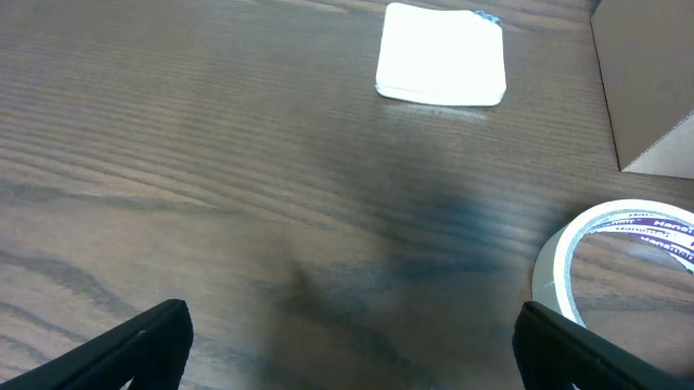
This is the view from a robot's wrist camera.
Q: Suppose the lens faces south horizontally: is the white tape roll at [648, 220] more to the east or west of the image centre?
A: west
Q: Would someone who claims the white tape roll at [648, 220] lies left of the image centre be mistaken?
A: yes
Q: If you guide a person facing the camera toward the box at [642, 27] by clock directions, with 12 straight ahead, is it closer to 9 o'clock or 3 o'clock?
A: 9 o'clock
